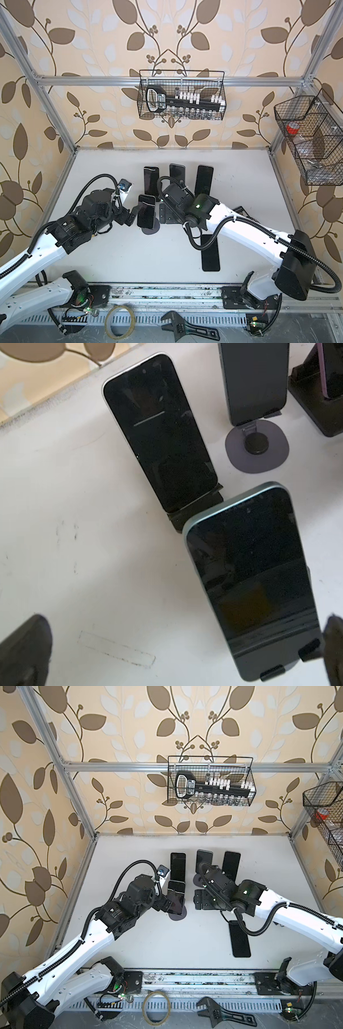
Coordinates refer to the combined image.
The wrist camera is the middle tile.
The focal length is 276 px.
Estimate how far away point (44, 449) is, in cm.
44.8
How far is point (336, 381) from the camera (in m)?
0.325
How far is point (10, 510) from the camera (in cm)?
40.3
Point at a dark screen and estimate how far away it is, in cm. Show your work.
Pixel: (255, 584)
Endpoints: (210, 604), (306, 564)
Apparent size = √((306 - 210)² + (604 - 564)²) = 104 px
True size ≈ 7.0 cm
Depth = focal length · true size / apparent size = 276 · 7.0 / 104 = 18.6 cm
